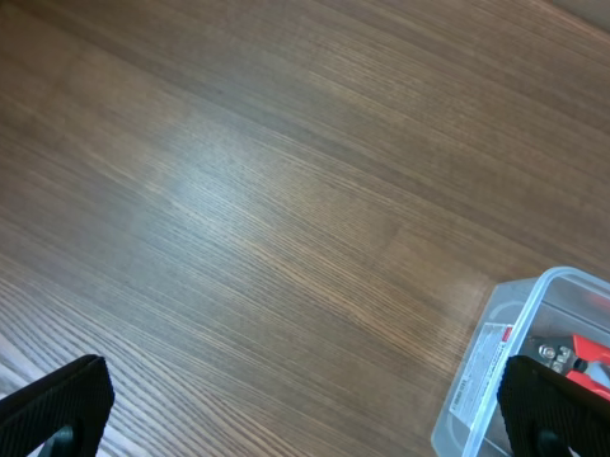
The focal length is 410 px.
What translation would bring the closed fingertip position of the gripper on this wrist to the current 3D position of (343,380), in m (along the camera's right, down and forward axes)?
(0.035, 0.103, 0.276)

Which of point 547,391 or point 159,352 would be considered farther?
point 159,352

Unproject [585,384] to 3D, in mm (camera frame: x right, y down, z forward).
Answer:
(243, 135, 351)

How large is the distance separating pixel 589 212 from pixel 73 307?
497 mm

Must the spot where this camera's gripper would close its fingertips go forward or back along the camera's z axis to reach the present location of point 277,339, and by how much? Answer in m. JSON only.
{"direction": "forward", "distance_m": 0.282}

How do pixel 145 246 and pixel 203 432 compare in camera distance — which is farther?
pixel 145 246

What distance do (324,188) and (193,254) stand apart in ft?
0.456

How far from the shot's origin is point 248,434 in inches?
14.40

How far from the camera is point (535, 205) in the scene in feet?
1.287

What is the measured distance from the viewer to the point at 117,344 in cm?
37.9

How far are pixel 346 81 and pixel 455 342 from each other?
272 mm

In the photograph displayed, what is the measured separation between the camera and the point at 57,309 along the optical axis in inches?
15.15

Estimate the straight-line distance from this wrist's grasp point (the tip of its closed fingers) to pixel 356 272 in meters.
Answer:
0.294

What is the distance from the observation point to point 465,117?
1.334 feet

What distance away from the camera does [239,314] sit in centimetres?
38.1

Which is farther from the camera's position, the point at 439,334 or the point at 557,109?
the point at 557,109

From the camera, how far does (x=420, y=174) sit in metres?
0.399

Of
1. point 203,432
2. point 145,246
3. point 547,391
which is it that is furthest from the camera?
point 145,246

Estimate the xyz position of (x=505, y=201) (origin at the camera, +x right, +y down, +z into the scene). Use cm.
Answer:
(19.2, -2.6, 39.3)

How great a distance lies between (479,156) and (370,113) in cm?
11.5

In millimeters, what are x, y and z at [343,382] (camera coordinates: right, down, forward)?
(35, 139, 371)

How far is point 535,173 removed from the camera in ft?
1.302

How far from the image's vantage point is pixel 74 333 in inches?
15.01

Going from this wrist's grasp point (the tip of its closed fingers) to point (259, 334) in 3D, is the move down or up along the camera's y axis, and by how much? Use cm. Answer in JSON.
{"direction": "down", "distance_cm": 6.3}

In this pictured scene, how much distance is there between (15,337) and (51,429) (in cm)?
38.5

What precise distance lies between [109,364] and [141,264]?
9.5 cm

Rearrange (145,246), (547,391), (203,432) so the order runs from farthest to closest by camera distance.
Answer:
(145,246), (203,432), (547,391)
